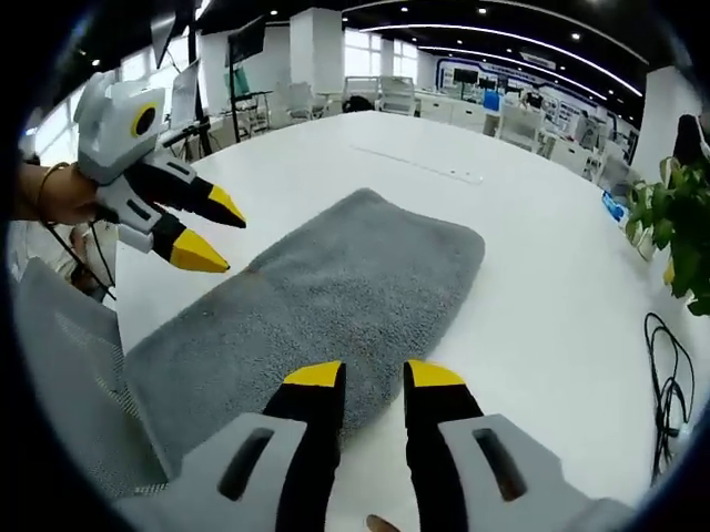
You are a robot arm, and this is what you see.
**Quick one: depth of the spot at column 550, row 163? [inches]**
Roughly 24.9in

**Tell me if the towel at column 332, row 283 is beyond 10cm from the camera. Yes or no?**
Yes

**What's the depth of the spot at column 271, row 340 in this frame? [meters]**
Roughly 0.162m

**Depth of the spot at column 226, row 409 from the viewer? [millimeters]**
Roughly 116mm

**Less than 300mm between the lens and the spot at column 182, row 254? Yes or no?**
Yes

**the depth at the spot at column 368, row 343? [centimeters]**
Roughly 16.4cm

